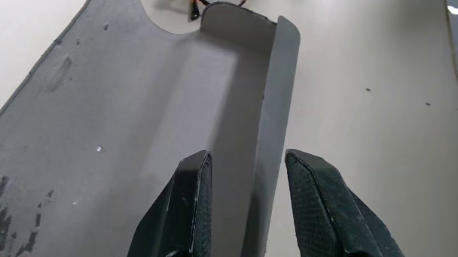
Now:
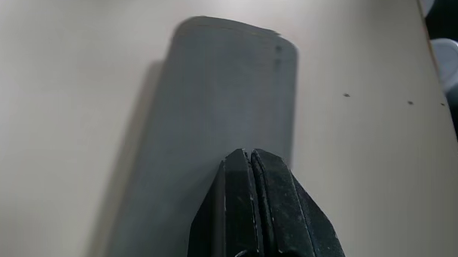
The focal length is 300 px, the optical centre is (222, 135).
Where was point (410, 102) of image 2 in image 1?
[429, 108]
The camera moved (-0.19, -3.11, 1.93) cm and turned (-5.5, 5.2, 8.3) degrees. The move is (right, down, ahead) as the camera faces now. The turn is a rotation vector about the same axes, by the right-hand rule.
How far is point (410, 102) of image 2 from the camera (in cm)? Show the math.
In image 1: (429, 108)
Lens distortion: small
Corrected for the turn = (429, 108) rotated by (5.5, -5.2, -8.3) degrees = (387, 54)
Disparity in y = 54 - 102 = -48 px
Pixels from centre = 54 - 135 = -81 px
Depth = (focal length * move down - pixels from centre * move ahead) / disparity = (300 * (-3.11) - (-81) * 1.93) / (-48) = (-933 - (-156.33)) / (-48) = -776.67 / (-48) = 16.2 cm
